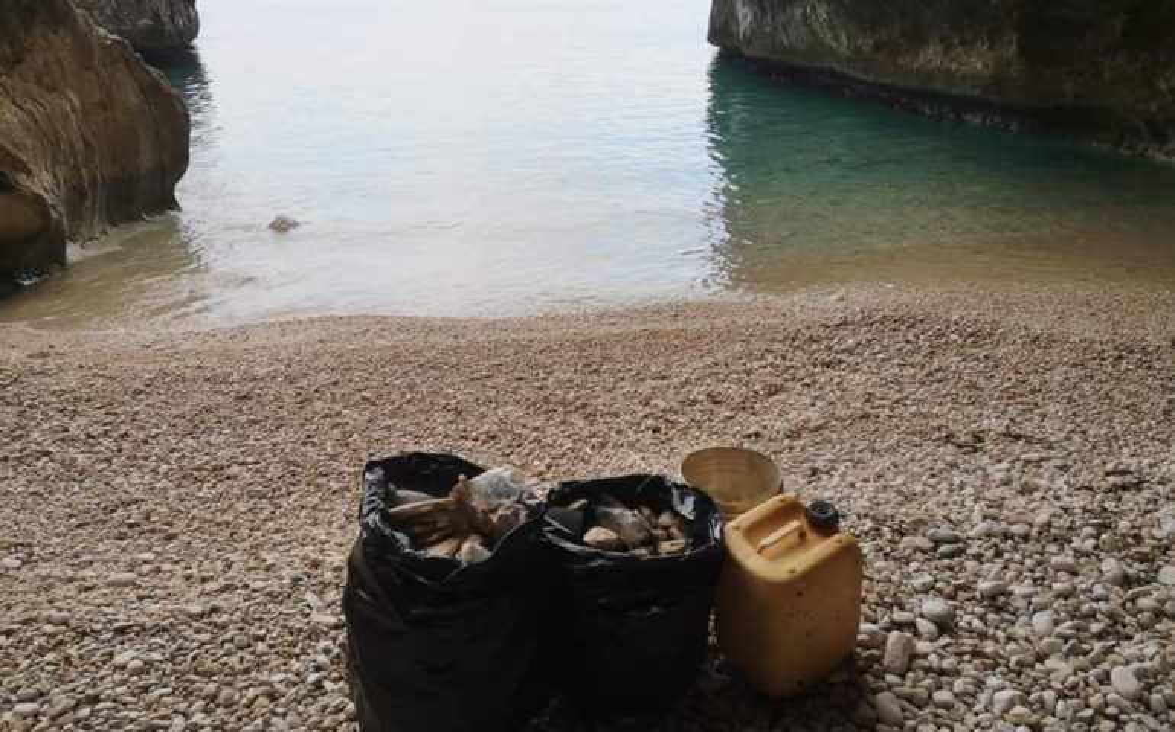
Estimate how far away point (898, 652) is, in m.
3.33
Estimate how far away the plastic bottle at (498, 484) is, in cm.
316.4
